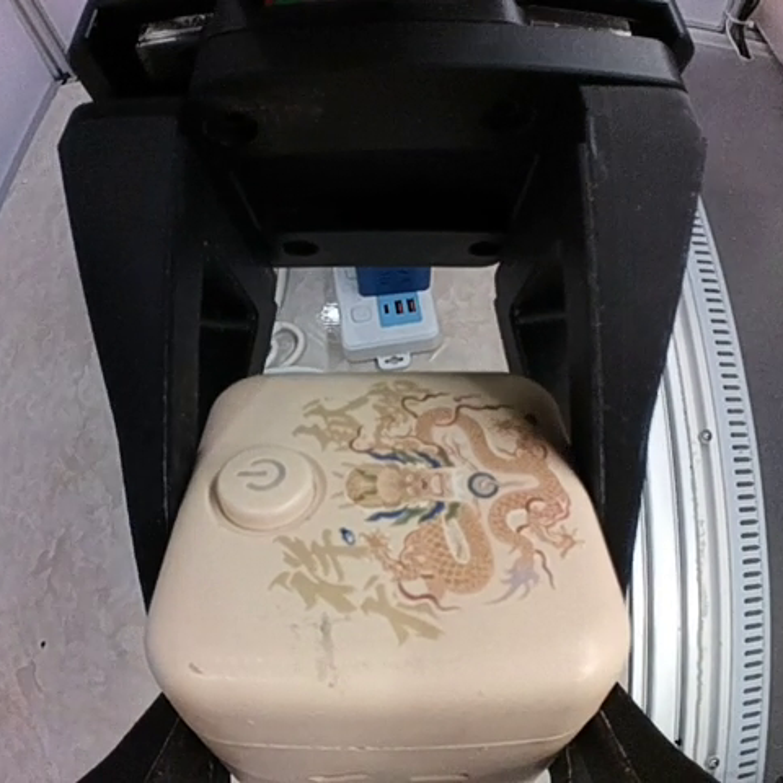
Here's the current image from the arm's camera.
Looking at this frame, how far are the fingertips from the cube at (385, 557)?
4.7cm
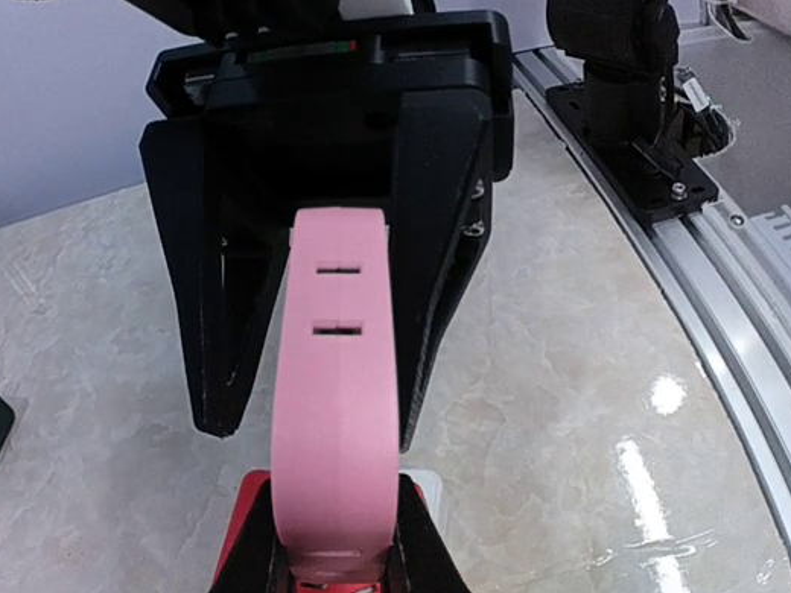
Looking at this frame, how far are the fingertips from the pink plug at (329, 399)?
3.9cm
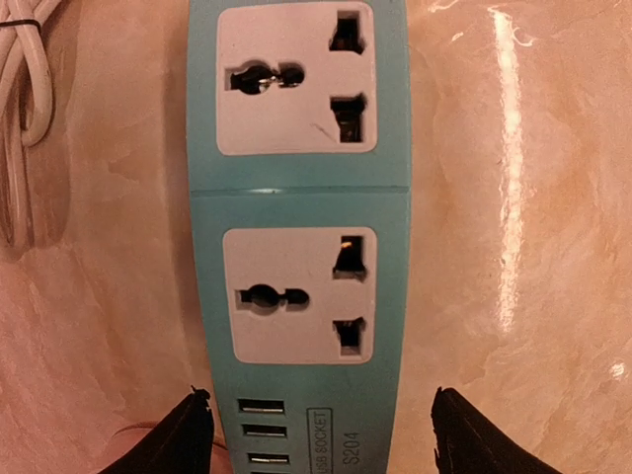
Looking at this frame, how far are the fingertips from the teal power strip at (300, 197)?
6.3cm
